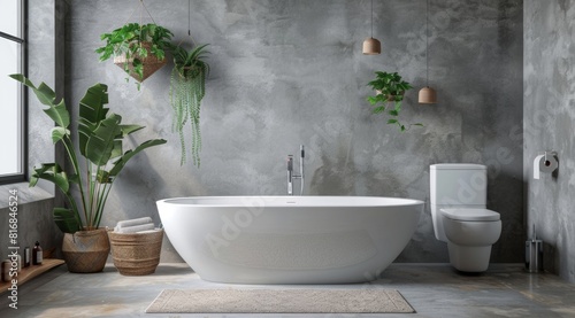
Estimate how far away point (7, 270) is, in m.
4.445
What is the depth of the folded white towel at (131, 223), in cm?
519.9
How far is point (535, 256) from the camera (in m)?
5.258
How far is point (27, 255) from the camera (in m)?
4.902
